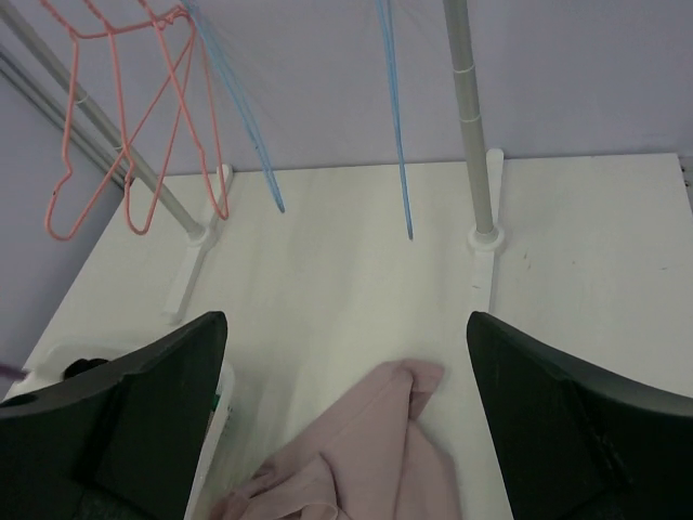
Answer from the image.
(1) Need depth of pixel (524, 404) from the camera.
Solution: ~10.1 centimeters
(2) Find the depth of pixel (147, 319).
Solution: ~76.7 centimeters
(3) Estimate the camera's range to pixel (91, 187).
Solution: ~96.2 centimeters
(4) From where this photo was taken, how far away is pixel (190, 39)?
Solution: ~65.7 centimeters
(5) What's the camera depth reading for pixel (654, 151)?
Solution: ~67.5 centimeters
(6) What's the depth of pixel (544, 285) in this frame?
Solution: ~60.4 centimeters
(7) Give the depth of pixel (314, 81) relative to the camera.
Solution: ~68.6 centimeters
